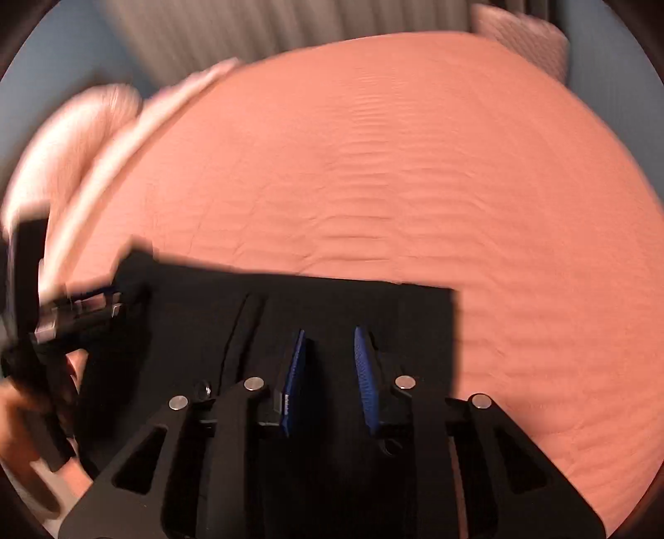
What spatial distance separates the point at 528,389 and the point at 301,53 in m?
1.044

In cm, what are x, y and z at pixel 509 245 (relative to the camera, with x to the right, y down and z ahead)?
(12.7, -1.7, 14.9)

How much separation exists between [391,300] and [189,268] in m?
0.163

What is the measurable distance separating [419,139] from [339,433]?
0.863ft

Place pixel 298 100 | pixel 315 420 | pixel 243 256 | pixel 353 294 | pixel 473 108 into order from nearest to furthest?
pixel 315 420
pixel 353 294
pixel 243 256
pixel 473 108
pixel 298 100

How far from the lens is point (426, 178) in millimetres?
197

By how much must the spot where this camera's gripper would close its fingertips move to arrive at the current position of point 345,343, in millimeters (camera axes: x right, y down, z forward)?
(6, 3, 6)

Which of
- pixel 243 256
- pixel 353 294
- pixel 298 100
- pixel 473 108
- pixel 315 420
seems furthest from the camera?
pixel 298 100

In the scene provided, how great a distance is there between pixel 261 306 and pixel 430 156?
0.651 ft

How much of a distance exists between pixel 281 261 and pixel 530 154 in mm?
275

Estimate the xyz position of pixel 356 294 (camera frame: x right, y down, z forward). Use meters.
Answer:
(0.015, 0.015, 0.152)

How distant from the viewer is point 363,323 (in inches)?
5.53

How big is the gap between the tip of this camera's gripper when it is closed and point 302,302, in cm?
3.6

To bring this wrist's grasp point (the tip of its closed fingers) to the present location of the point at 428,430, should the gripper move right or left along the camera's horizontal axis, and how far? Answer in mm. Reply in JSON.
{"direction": "right", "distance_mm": 26}

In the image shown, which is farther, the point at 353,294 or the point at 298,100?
the point at 298,100

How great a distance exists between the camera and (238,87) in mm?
553

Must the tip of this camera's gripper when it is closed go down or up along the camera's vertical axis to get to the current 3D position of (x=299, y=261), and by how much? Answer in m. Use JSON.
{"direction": "up", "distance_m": 0.043}

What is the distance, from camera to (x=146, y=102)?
3.066ft

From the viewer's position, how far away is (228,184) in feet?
0.858

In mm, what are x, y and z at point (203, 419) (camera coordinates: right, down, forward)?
(-40, 47, 62)

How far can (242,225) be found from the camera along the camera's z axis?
0.217 m

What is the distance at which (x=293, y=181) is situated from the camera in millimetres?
233

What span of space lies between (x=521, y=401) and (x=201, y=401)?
0.155 meters

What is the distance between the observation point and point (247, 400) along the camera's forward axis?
70 millimetres

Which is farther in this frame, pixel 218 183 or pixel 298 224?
pixel 218 183

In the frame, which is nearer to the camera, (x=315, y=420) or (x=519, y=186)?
(x=315, y=420)

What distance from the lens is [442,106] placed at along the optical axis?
0.859 ft
